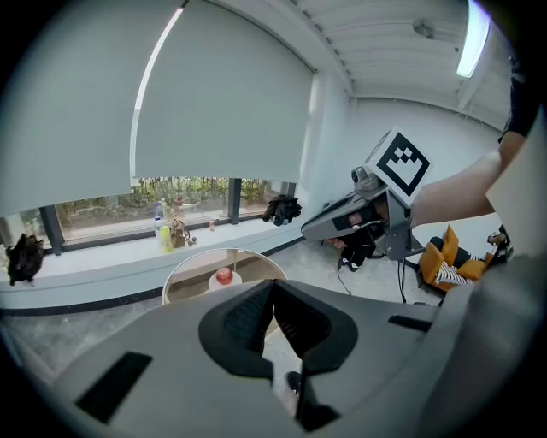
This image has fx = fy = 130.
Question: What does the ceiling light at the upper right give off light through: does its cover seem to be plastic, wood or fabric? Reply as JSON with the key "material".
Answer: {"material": "plastic"}

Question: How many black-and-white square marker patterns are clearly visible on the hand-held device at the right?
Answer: Just one

Question: Let me know the depth of the point at (173, 210).
Answer: 108.4 centimetres.

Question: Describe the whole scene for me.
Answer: A wide-angle view shows a bright room with large pale blinds partly lowered over windows, and greenery outside. A round table with a reddish object on it stands beyond the black gripper jaws, and various small items sit along the windowsill. On the right, an arm reaches in beside a grey device with a patterned marker, with yellow-orange furniture farther back.

Question: between the small white plate near (212, 283) and the point at (234, 262) which is further from camera
Answer: The point at (234, 262).

Question: Let me know the depth of the point at (253, 274).
Answer: 72.3 centimetres.

Question: How far off is the point at (267, 123) from whoever took this picture?
Answer: 123.1 centimetres.

